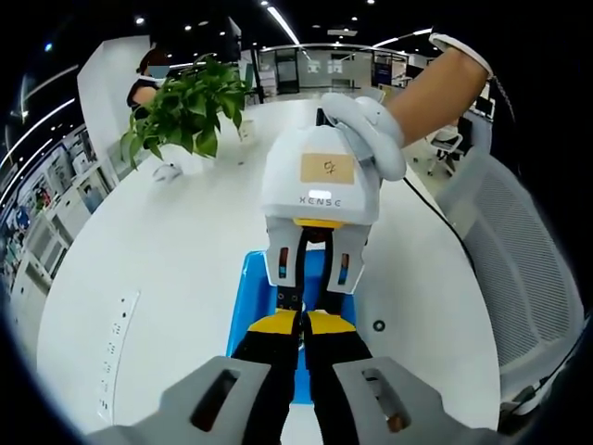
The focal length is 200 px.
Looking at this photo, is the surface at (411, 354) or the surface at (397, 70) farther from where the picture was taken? surface at (397, 70)
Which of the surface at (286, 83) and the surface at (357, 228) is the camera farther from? surface at (286, 83)
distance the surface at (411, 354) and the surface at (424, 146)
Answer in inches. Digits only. 120.5
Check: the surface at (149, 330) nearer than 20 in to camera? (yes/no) Yes.
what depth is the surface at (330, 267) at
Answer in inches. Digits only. 6.2
